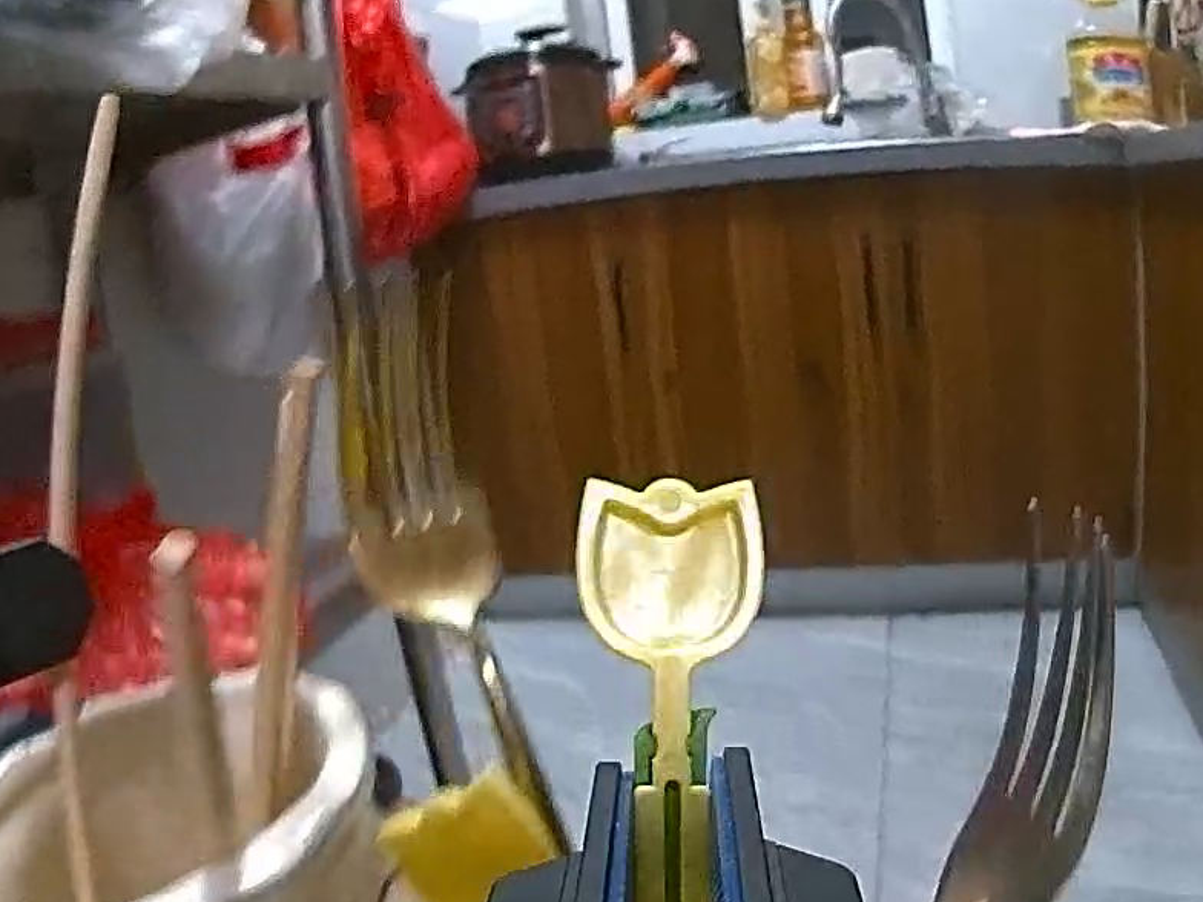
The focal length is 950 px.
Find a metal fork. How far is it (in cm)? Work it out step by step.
Pixel: (424, 537)
Endpoints: (366, 586), (499, 558)
Size in the image = √((499 − 366)² + (586 − 558)²) = 136 px
True size ≈ 2.4 cm
Depth = focal length × true size ÷ size in the image = 950 × 2.4 ÷ 136 = 16.8 cm
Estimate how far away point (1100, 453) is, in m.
1.421
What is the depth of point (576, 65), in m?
1.525
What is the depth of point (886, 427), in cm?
148.7
